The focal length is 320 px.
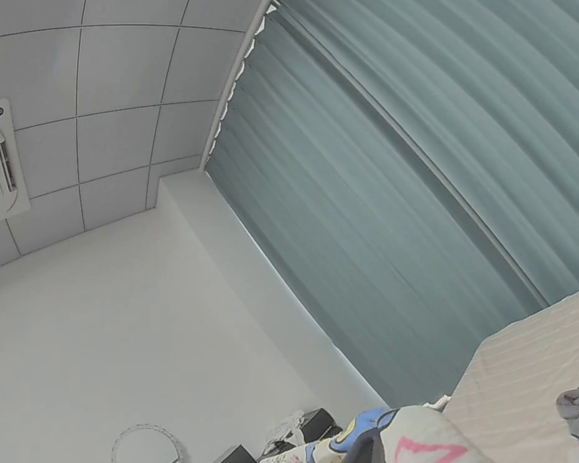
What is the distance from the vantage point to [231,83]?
8.386 ft

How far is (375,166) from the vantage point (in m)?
1.813

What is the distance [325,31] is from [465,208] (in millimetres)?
1339

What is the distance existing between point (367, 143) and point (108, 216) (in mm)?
2374

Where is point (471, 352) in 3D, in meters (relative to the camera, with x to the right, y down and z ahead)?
(1.084, 0.743, 1.648)

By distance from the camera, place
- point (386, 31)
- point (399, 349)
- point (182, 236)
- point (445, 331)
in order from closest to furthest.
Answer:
point (386, 31)
point (445, 331)
point (399, 349)
point (182, 236)

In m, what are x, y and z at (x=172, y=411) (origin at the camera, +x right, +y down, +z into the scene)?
(-0.923, 1.271, 2.183)

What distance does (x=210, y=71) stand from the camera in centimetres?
235.8

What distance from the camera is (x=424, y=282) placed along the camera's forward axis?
5.820ft

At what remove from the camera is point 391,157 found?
171.6 centimetres

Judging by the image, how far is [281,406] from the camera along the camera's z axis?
7.921ft

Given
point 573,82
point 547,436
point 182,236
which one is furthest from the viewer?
point 182,236

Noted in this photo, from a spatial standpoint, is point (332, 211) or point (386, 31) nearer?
point (386, 31)

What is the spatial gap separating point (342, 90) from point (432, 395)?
216.3cm

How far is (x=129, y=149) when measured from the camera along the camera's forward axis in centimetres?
248.2

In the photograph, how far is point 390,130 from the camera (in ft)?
5.475

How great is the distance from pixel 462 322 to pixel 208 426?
6.431ft

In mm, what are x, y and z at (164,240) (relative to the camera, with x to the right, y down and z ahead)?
(-1164, 69, 3021)

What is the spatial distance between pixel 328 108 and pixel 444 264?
1179mm

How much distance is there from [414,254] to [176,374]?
196.1 cm

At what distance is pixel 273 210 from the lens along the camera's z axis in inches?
103.45

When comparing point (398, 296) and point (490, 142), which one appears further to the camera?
point (398, 296)

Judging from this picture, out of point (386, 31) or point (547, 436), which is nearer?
point (547, 436)
